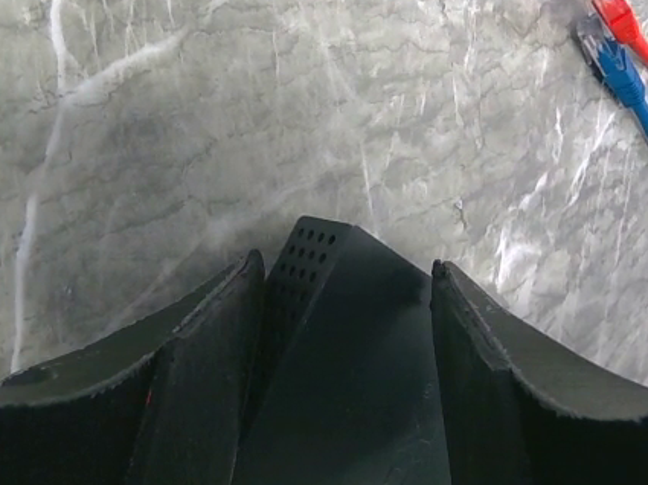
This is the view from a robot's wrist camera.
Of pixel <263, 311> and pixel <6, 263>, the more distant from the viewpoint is pixel <263, 311>.
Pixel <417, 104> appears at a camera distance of 17.8 cm.
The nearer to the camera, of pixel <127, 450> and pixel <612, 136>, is pixel <127, 450>.
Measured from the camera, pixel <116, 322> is 14.1 cm away.
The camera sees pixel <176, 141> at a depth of 14.2 cm.
